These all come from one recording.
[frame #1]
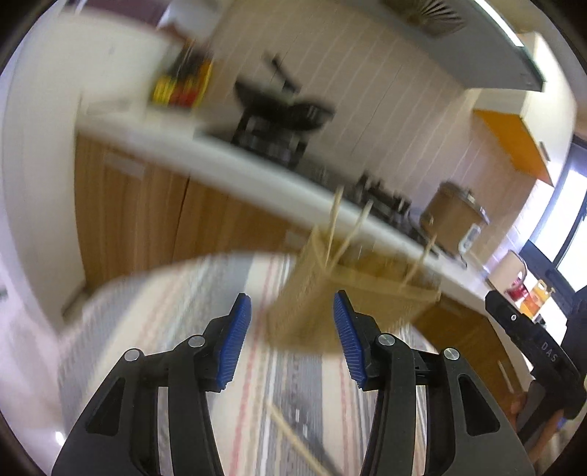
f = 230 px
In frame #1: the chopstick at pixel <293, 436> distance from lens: 17.3 centimetres
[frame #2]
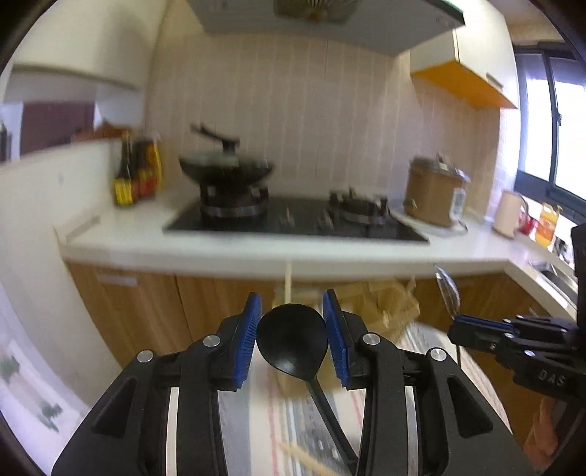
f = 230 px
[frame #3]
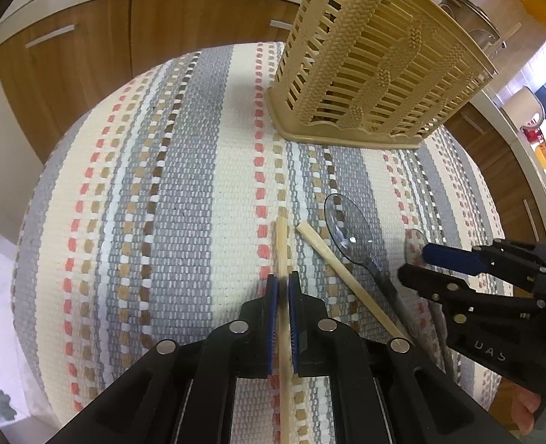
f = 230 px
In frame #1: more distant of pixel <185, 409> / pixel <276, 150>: Pixel <276, 150>
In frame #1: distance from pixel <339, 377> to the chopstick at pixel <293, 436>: 10.8 centimetres
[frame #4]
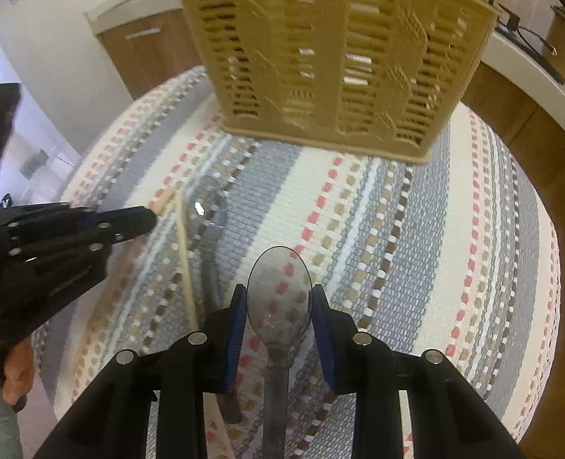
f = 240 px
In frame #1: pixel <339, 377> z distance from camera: 25.9 centimetres
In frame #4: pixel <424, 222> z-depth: 15.7 centimetres
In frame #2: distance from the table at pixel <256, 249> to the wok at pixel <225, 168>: 23.2 centimetres
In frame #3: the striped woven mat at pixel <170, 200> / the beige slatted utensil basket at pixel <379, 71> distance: 15.7 centimetres
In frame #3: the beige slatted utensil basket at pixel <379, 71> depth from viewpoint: 11.7 centimetres
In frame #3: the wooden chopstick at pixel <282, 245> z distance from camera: 14.2 centimetres
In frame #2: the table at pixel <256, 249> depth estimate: 45.2 centimetres
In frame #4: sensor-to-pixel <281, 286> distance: 14.9 centimetres
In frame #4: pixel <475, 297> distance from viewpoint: 13.1 centimetres
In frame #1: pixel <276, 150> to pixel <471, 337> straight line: 98.8 centimetres
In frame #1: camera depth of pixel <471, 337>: 63.2 centimetres
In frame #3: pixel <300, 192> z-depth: 16.0 centimetres
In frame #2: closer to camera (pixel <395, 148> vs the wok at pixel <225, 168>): The wok at pixel <225, 168>
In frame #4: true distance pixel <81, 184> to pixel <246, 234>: 21.5 centimetres
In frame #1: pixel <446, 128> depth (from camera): 79.3 centimetres
